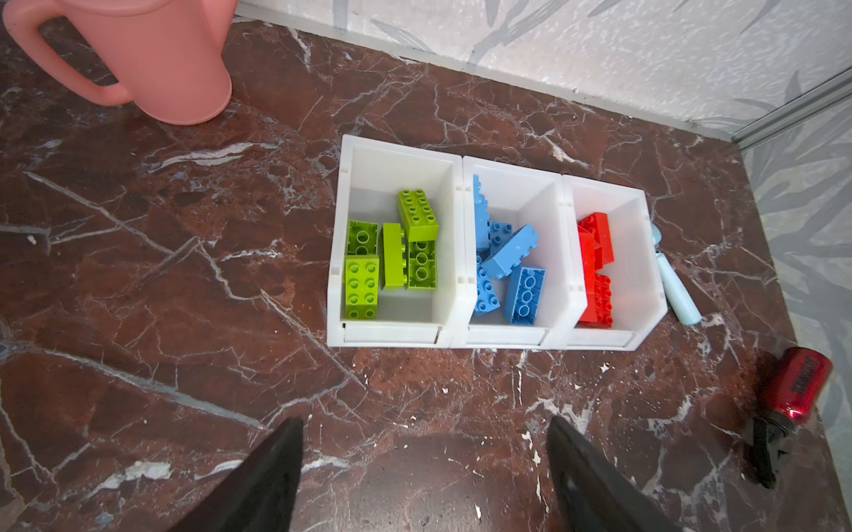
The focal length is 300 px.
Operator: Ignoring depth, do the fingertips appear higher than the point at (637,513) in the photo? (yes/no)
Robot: Yes.
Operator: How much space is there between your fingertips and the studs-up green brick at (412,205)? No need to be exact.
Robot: 10 in.
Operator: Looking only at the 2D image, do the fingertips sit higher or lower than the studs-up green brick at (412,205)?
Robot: Lower.
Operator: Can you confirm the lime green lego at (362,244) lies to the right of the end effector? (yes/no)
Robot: No.
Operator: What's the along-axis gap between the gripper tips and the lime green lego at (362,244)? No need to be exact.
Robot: 9 in.
